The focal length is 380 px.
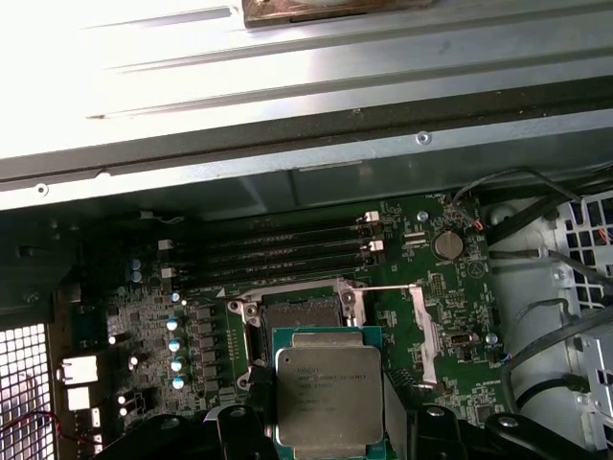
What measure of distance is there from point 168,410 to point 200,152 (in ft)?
0.719

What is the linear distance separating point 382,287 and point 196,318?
138mm

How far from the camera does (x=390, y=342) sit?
0.273m

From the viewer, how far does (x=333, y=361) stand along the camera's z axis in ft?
0.496

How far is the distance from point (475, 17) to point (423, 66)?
0.060 metres

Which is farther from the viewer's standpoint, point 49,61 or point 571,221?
point 49,61

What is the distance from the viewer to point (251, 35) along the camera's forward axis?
308 mm

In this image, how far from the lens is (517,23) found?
0.303 m

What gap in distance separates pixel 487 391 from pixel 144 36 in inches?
15.07

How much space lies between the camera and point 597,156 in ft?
0.758

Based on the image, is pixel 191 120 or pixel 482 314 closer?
pixel 482 314

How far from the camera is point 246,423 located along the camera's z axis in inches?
3.93

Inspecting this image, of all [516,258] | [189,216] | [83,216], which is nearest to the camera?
[83,216]

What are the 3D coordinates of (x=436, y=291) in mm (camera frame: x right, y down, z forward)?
(95, 41, 276)

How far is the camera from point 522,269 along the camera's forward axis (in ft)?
0.955

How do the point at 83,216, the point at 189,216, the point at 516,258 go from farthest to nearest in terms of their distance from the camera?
the point at 516,258 → the point at 189,216 → the point at 83,216

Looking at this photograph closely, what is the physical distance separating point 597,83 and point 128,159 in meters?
0.170

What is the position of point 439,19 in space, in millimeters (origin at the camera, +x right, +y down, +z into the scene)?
(108, -176, 306)

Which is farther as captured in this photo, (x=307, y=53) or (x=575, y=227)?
(x=307, y=53)

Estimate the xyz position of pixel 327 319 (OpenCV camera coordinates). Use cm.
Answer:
(1.5, 6.1, 27.2)

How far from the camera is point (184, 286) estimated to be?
0.277 m

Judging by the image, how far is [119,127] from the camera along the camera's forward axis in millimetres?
302

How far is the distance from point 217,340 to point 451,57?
0.286 m
